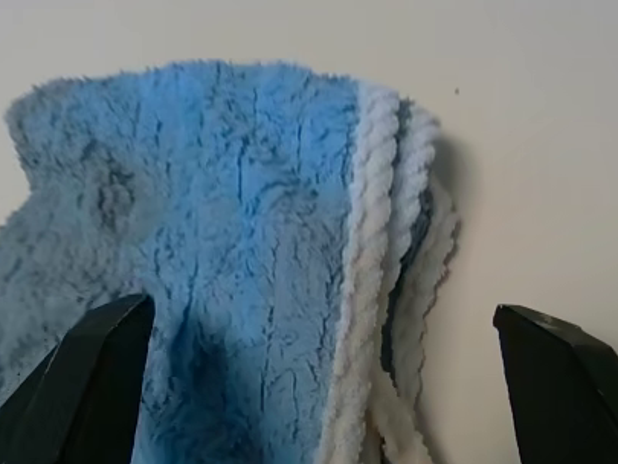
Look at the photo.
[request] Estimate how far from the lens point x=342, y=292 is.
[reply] 4.9 inches
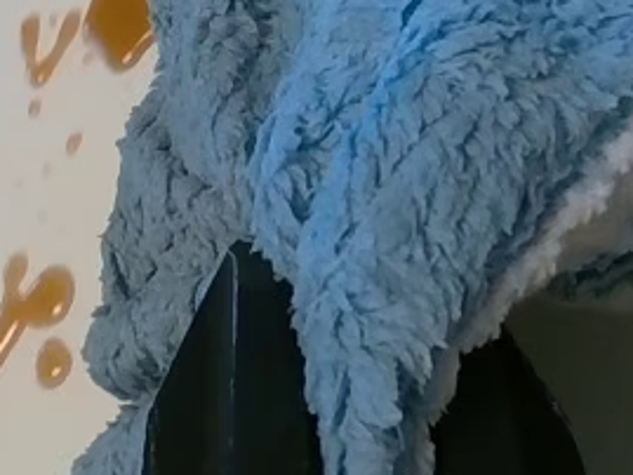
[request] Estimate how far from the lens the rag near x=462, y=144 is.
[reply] 3.5 inches
